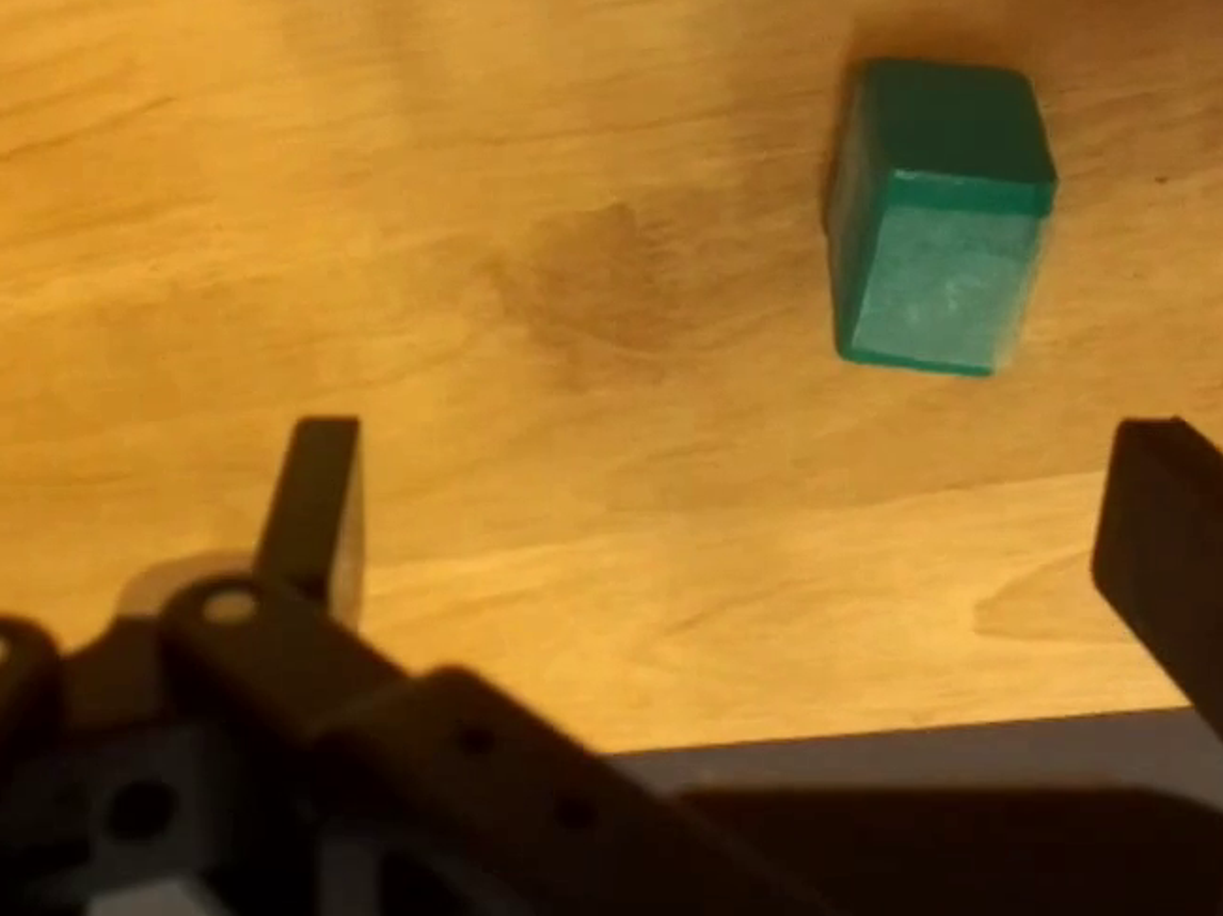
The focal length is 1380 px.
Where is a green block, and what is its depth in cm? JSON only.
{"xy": [939, 192], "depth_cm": 18.4}
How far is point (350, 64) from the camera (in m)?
0.223
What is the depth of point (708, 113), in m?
0.219
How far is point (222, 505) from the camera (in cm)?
29.3
